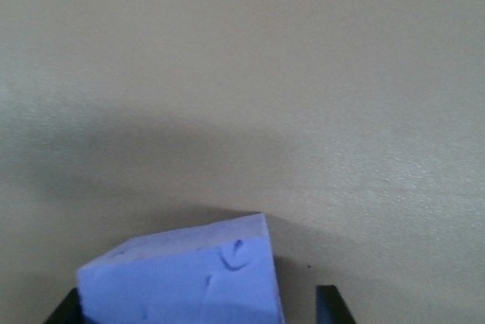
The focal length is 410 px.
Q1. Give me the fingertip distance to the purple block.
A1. 4.0 cm.

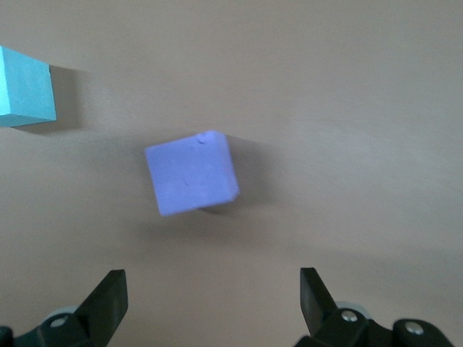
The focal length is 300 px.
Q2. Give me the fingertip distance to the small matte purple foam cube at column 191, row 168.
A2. 10.1 cm.

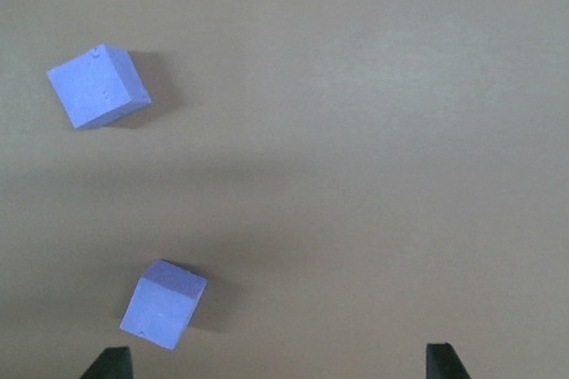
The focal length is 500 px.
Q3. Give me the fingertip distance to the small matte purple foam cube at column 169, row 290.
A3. 35.4 cm.

